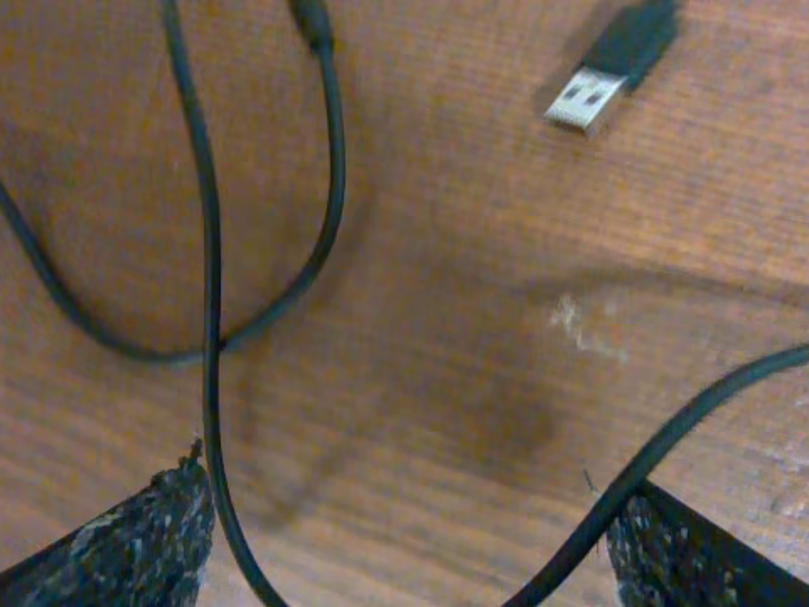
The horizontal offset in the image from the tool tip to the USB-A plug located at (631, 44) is 48 mm to the right.
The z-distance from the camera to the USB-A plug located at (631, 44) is 121 mm.
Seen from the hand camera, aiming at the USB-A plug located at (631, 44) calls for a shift up.
